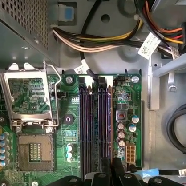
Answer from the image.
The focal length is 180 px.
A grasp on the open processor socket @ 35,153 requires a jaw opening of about 0.040 m.
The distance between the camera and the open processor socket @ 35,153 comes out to 0.196 m.
